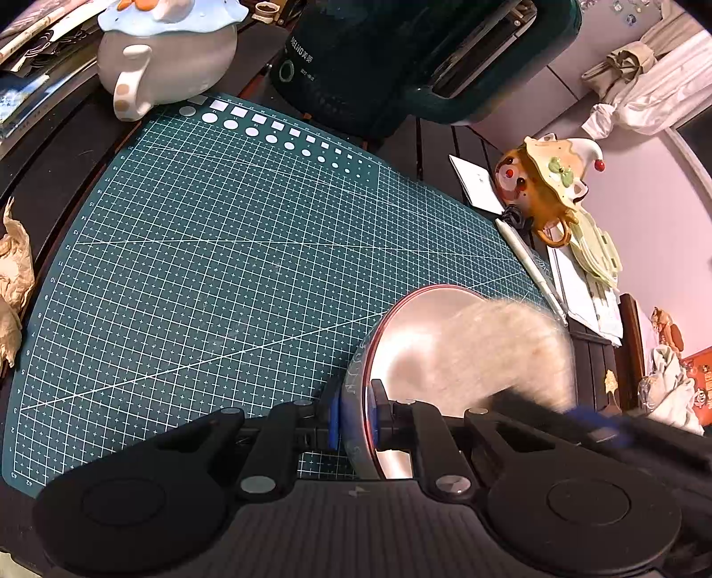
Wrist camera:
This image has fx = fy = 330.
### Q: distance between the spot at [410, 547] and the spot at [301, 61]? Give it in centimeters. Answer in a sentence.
It comes to 30.0 centimetres.

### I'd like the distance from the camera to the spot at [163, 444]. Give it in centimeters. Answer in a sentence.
The depth is 6.5 centimetres.

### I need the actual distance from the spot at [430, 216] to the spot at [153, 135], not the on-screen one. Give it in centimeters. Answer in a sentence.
I get 22.8 centimetres.

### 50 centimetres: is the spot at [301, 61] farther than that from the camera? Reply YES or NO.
NO

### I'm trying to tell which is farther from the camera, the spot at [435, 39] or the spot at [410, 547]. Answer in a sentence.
The spot at [435, 39] lies farther out.

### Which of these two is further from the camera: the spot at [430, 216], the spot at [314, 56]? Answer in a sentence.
The spot at [430, 216] is more distant.

